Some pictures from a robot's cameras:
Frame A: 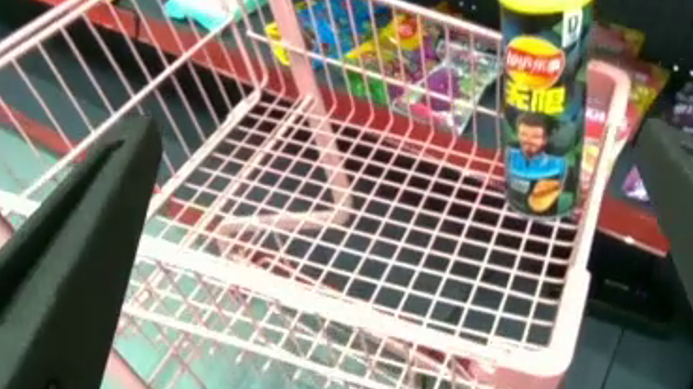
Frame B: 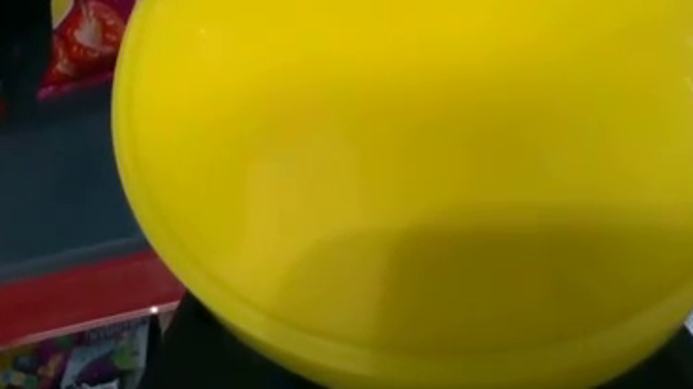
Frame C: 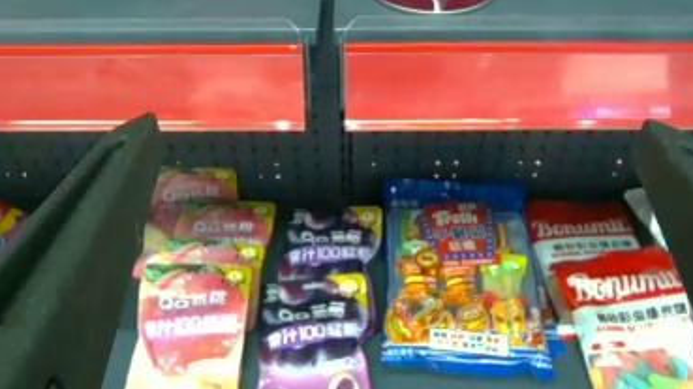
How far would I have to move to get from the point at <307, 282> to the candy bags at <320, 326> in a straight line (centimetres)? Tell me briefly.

Straight line: 5.6 centimeters.

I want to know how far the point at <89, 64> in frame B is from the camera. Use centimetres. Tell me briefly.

Maybe 45.5 centimeters.

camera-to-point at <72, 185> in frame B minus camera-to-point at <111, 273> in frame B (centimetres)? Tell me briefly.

5.2 centimeters behind.

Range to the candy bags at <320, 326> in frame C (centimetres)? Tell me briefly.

I'd say 61.6 centimeters.

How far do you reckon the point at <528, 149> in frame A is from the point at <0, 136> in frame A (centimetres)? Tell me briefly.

158.3 centimeters or so.

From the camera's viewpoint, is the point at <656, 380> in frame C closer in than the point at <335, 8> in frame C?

nope

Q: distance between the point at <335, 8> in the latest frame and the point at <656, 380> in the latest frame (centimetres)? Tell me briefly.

About 48.7 centimeters, straight-line.

